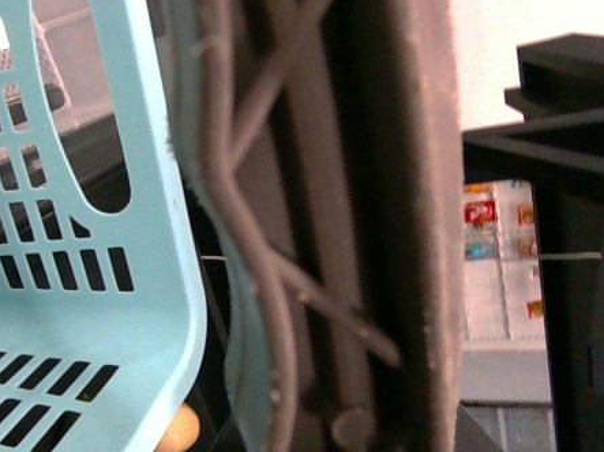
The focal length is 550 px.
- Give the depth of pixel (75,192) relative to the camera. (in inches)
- 10.0 inches
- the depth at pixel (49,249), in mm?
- 264 millimeters
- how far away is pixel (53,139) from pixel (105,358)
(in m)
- 0.104 meters
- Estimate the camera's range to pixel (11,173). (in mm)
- 264 millimeters
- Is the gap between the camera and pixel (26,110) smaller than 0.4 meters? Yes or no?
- Yes
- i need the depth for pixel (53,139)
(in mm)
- 247 millimeters
